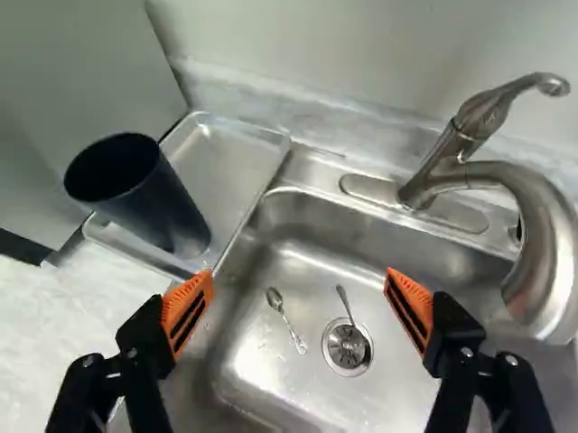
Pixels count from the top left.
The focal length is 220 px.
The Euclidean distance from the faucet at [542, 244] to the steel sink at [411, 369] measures 16.7 inches.
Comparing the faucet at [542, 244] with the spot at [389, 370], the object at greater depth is the spot at [389, 370].
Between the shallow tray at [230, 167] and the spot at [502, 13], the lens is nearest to the spot at [502, 13].
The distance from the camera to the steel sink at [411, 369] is 17.7 inches.
